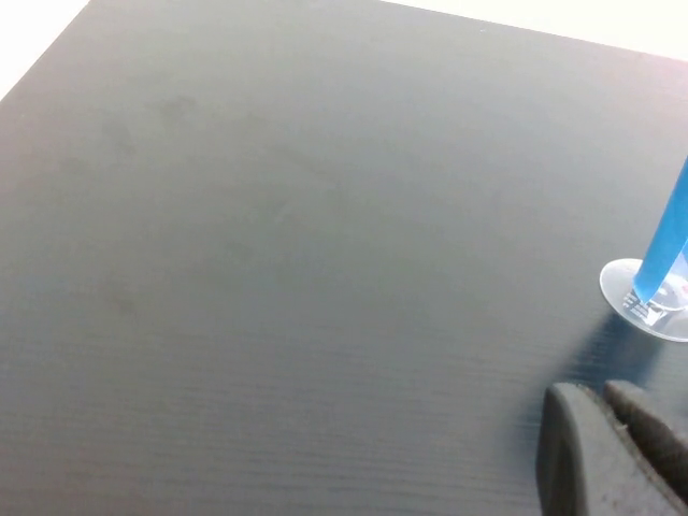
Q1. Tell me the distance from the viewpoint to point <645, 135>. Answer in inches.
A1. 17 inches

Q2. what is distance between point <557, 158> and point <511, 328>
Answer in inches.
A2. 7 inches

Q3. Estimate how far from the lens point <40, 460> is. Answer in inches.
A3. 7 inches

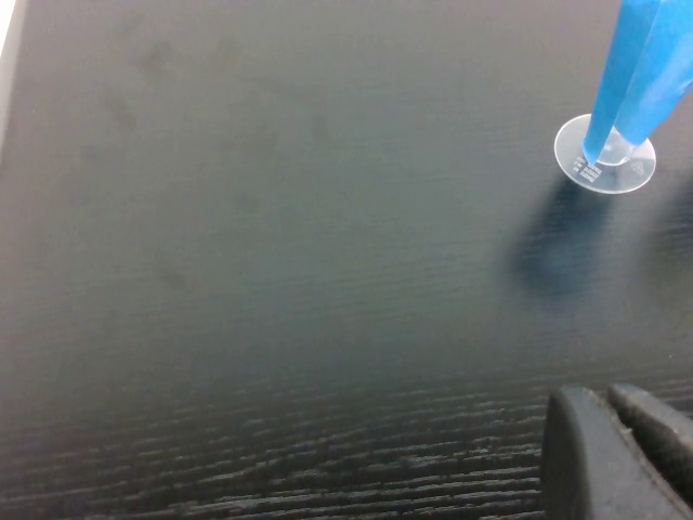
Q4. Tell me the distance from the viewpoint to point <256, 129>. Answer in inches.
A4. 14 inches

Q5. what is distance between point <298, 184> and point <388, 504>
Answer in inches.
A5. 6 inches

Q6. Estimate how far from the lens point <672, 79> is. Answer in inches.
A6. 11 inches

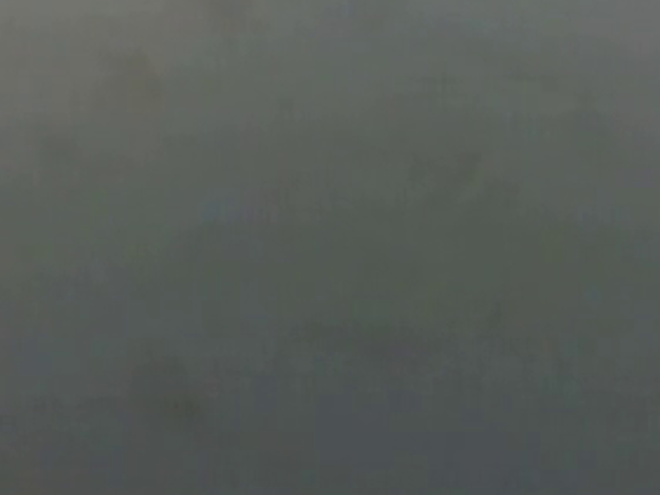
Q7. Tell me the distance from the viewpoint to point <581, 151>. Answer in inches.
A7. 12 inches

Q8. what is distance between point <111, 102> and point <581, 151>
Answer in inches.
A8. 4 inches

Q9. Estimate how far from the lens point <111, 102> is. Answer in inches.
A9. 13 inches

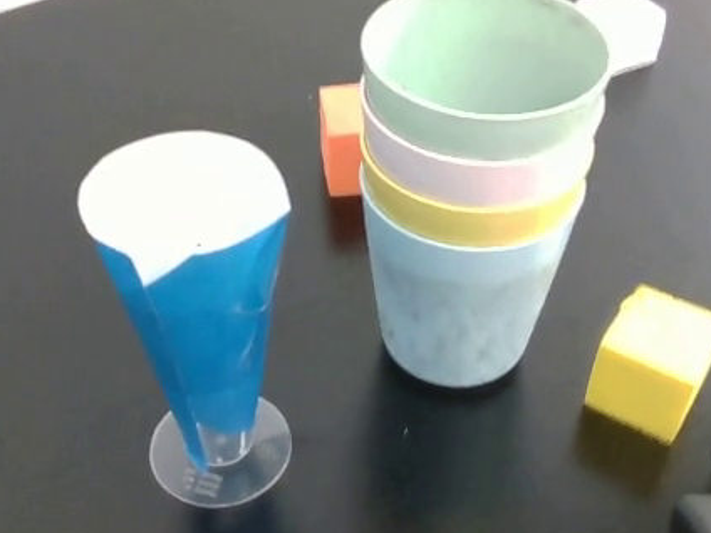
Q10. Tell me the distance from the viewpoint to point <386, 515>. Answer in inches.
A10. 14 inches

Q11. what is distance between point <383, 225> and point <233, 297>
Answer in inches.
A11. 3 inches

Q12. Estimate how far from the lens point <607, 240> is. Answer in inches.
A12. 18 inches

